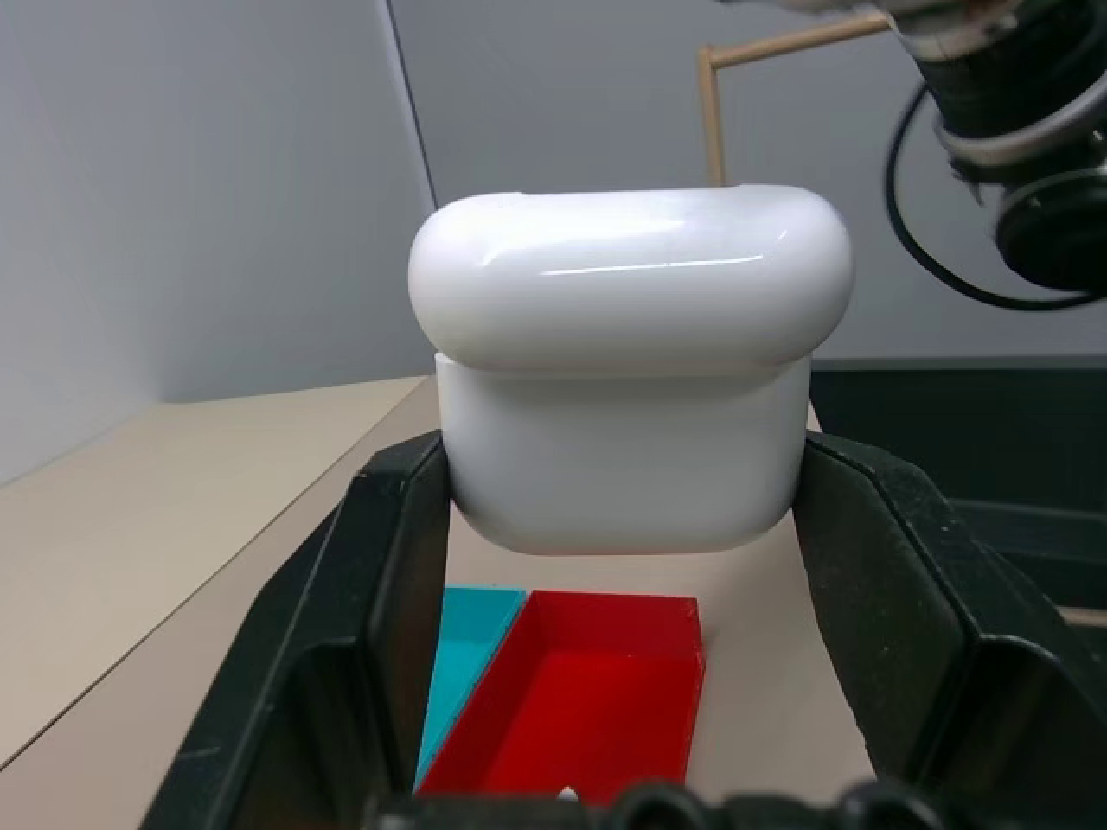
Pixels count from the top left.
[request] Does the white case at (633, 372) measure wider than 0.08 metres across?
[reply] No
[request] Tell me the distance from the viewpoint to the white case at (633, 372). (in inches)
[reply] 3.1 inches.
